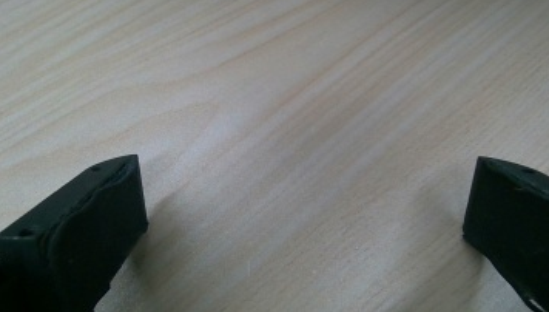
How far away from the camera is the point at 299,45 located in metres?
0.127

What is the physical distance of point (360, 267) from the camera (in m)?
0.093

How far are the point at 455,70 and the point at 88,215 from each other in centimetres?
12.5

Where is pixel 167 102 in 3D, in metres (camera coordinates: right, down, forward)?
(-0.037, -0.019, 0.116)

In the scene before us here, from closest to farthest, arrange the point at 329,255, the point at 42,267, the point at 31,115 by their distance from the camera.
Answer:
the point at 42,267 → the point at 329,255 → the point at 31,115

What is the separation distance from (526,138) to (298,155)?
0.076 metres

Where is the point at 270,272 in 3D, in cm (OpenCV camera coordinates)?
(-0.1, 3.2, 9.2)

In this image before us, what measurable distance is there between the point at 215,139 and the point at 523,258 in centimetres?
8.6

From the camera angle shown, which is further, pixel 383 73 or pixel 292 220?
pixel 383 73

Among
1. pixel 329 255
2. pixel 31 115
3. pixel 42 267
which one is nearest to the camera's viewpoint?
pixel 42 267

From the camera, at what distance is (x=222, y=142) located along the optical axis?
10.9cm

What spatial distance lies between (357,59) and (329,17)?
0.023 m

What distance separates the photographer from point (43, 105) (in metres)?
0.116

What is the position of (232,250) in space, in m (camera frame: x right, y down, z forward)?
(-0.012, 0.027, 0.095)

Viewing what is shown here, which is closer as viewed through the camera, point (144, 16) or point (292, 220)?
point (292, 220)

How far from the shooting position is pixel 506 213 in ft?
0.239

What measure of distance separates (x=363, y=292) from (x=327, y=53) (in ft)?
0.273

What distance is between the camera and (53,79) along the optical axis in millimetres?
121

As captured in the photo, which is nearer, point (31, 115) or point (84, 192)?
point (84, 192)

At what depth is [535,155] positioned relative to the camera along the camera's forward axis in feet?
0.351

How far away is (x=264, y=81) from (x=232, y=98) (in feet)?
0.044

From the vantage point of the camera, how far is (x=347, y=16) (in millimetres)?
134

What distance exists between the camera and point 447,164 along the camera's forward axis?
0.347ft
